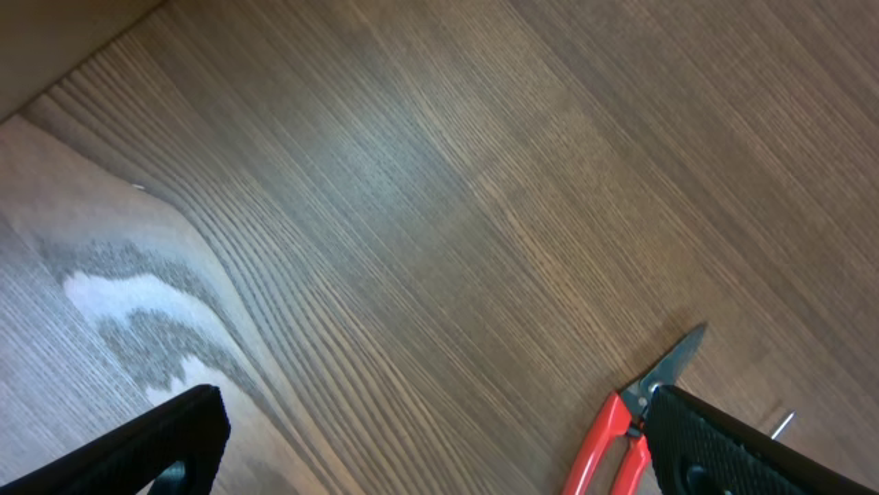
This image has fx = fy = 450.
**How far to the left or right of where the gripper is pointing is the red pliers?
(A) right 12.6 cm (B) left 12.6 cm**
A

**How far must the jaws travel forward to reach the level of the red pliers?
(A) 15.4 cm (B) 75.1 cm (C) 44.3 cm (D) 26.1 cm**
A

